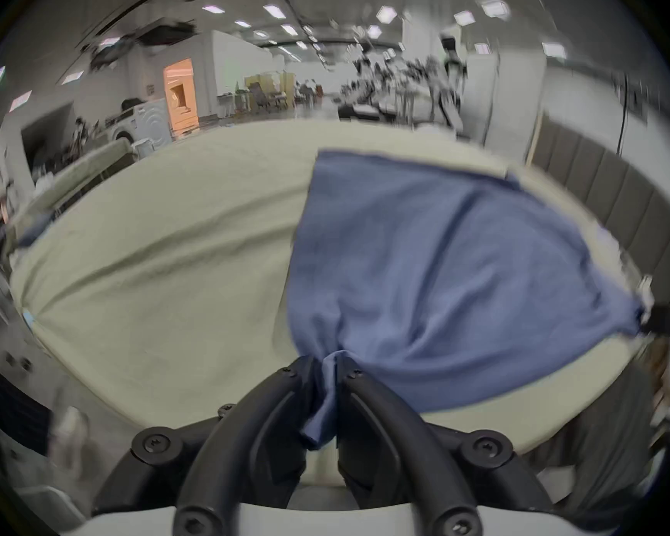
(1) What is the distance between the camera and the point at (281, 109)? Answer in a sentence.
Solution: Relative to the camera, the point at (281, 109) sits at a depth of 5.61 metres.
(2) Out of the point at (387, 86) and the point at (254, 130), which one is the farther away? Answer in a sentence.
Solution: Measured from the camera, the farther of the point at (387, 86) and the point at (254, 130) is the point at (387, 86).
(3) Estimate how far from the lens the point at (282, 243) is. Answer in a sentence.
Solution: The point at (282, 243) has a depth from the camera of 0.24 metres.
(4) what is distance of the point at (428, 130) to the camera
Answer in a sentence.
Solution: The camera sees the point at (428, 130) at a depth of 2.07 metres.
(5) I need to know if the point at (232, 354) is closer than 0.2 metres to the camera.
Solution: Yes.
